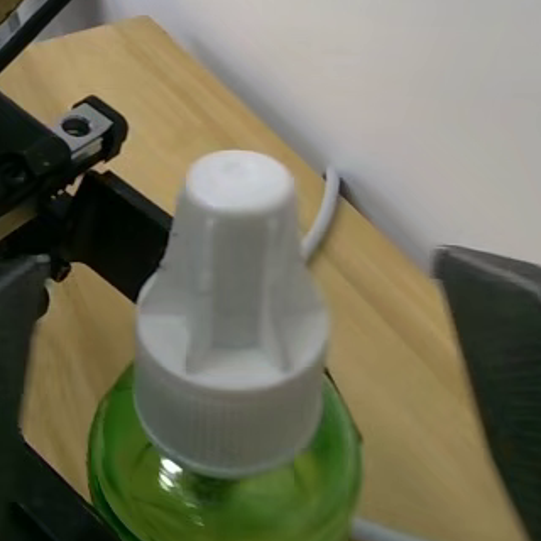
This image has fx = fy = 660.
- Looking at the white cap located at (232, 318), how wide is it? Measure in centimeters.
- 2.6 cm
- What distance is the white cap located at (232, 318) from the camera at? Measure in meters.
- 0.083 m
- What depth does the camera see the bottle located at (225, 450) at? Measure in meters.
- 0.090 m
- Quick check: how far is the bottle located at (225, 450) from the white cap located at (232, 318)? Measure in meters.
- 0.020 m
